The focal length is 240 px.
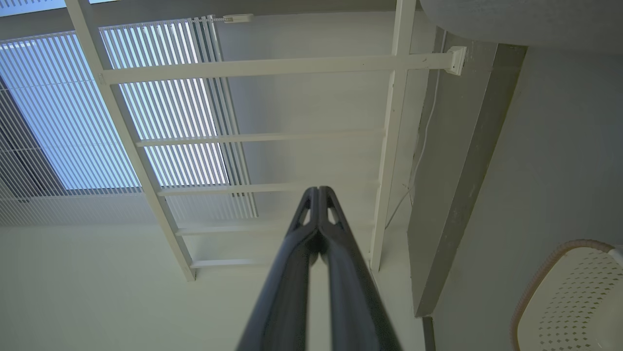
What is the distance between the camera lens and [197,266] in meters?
1.048

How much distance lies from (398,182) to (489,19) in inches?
31.36

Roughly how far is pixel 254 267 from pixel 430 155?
0.862 m

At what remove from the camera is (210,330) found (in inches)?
37.83

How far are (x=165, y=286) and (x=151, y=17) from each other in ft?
3.402

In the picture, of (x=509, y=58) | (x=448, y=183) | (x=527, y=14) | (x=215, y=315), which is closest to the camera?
(x=527, y=14)

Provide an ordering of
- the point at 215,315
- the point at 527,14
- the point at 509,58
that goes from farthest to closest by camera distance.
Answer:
the point at 215,315 > the point at 509,58 > the point at 527,14

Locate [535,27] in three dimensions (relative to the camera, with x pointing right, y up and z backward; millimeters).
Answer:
(214, 140, -216)

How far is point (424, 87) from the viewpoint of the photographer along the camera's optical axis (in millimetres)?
759

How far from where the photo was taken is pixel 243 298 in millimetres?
1021

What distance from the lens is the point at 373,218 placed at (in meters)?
0.998

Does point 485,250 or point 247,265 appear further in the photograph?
point 247,265

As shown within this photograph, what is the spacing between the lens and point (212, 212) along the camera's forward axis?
1.076 metres

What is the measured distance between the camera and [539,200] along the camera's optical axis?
47.4 cm

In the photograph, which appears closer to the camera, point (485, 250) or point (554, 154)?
point (554, 154)

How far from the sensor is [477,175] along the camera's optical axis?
2.125ft

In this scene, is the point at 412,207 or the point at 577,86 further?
the point at 412,207

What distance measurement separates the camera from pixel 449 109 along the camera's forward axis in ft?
2.069

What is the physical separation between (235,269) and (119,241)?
60.7 centimetres

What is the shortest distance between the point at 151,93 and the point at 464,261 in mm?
1119

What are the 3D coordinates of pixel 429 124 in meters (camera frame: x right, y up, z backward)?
(0.370, 0.156, -0.740)

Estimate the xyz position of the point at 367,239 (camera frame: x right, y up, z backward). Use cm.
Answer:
(25.5, -29.5, -107.1)

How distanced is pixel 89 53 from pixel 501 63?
100.3 centimetres
